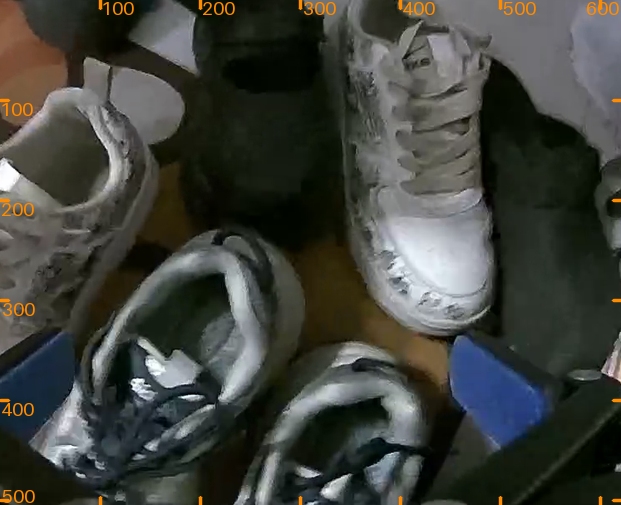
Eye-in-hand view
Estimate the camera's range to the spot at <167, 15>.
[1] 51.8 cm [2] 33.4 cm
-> 1
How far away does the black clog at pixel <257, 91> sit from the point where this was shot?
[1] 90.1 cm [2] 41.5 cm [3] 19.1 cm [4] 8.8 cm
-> 2
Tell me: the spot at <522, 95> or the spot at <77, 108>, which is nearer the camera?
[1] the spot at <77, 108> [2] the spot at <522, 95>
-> 1
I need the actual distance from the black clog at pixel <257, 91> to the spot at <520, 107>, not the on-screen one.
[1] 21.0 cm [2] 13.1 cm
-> 1
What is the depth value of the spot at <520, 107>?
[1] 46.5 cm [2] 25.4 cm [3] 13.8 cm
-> 1
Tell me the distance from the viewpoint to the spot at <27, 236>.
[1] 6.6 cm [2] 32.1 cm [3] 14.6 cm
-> 2
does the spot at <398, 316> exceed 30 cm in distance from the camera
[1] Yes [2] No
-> 1
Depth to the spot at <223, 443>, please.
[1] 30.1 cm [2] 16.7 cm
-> 1
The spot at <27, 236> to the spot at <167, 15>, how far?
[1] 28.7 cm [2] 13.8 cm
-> 1
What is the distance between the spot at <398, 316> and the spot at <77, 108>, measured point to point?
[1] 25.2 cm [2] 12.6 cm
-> 1
